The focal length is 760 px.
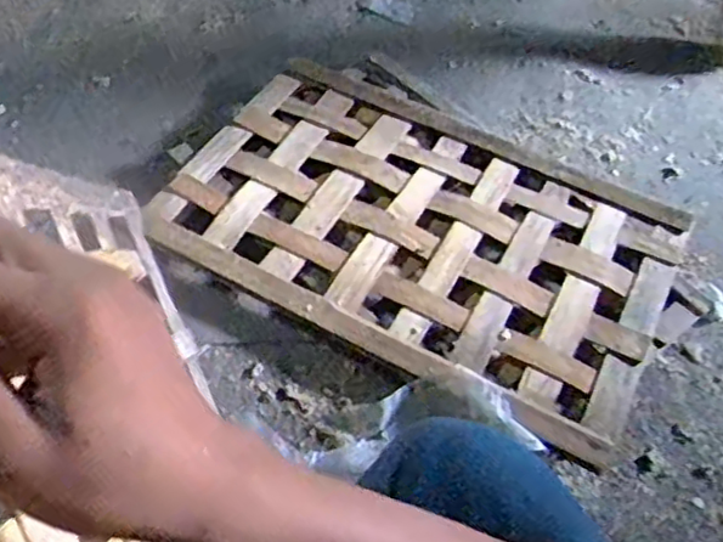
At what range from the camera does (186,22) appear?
41.27 inches

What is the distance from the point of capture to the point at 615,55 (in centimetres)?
100.8

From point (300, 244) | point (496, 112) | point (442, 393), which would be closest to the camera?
point (442, 393)

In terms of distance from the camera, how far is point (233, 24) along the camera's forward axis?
1.054 meters

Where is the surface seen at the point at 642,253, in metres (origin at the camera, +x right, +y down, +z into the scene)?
(0.299, -0.019, 0.822)

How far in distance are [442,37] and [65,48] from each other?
518 mm

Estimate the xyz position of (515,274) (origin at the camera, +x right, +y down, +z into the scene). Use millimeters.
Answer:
(161, 3, 802)

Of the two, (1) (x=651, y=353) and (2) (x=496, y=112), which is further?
(2) (x=496, y=112)

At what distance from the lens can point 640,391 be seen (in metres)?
0.754

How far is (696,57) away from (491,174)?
38.4cm

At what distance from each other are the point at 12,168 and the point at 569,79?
2.491 feet

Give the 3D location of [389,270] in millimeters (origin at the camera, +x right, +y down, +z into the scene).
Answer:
(29, -1, 798)

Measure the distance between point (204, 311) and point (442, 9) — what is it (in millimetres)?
590

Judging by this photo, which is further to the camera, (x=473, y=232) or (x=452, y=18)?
(x=452, y=18)

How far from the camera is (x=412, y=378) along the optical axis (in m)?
0.724

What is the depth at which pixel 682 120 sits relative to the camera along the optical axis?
37.86 inches

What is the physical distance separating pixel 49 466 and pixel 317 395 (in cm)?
52.5

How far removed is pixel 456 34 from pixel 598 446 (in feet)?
1.997

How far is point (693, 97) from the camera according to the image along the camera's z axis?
98.3 cm

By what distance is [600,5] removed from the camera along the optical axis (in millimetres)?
1102

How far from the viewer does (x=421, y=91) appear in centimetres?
97.0

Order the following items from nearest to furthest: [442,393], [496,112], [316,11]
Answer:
[442,393]
[496,112]
[316,11]
